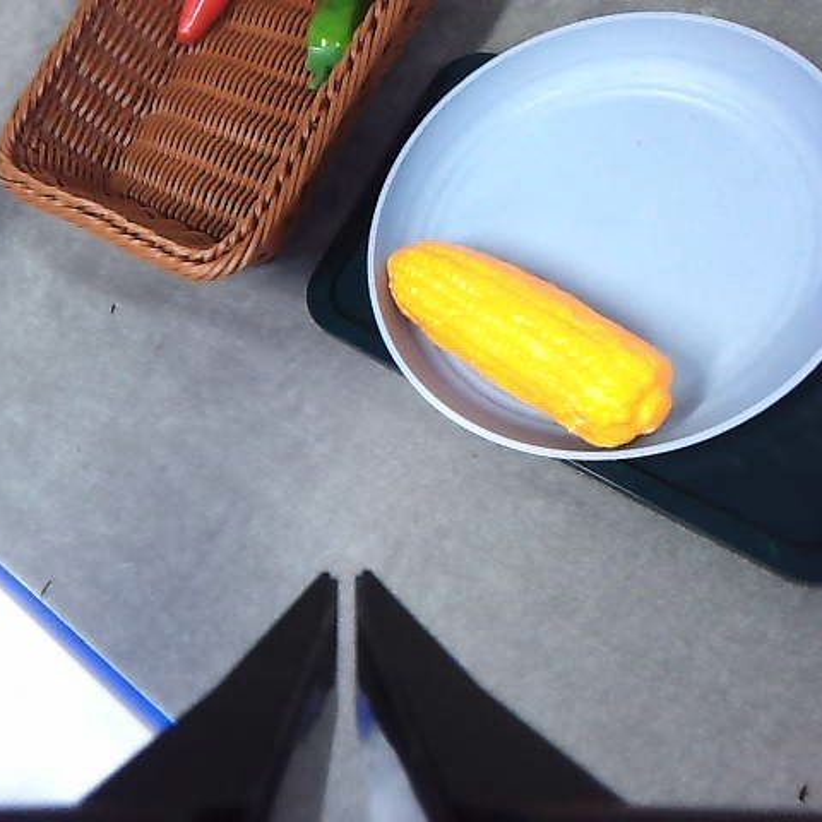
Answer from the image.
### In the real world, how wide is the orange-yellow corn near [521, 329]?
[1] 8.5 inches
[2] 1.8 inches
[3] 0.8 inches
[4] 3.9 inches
[2] 1.8 inches

